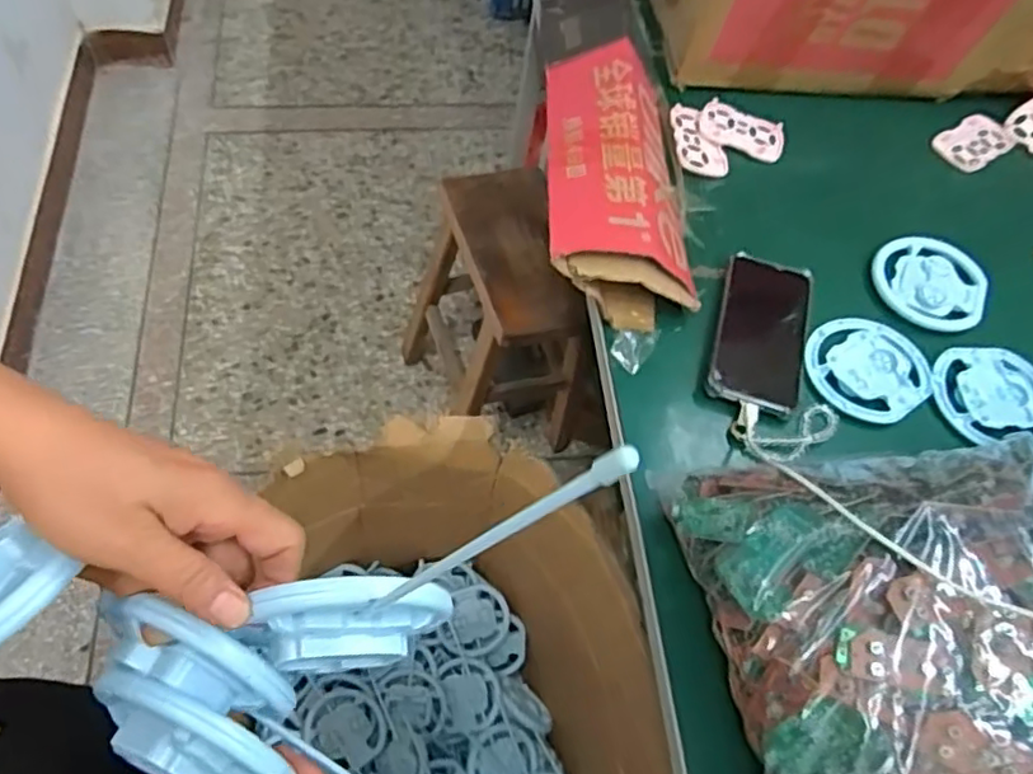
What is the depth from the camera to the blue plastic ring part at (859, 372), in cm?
64.0
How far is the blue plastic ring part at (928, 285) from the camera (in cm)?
68.5
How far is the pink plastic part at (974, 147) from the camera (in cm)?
79.1
